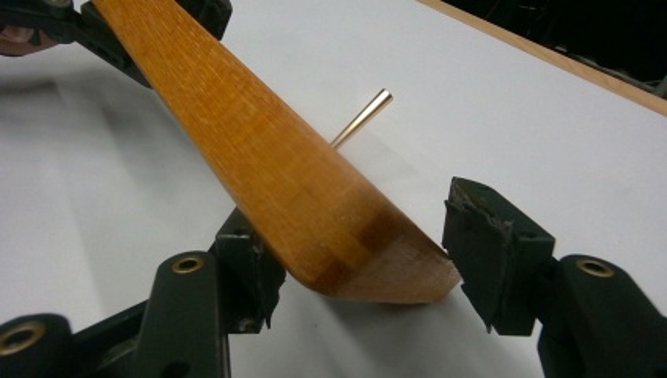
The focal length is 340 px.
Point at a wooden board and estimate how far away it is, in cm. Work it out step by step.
Location: (351, 248)
Edges: (229, 191), (299, 116)
Size in the image = sqrt((299 - 229)^2 + (191 - 116)^2) = 103 px
True size: about 2.1 cm
Depth = focal length * true size / size in the image = 340 * 2.1 / 103 = 6.9 cm
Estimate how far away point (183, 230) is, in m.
0.167
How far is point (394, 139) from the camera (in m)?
0.232
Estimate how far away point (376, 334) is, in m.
0.140
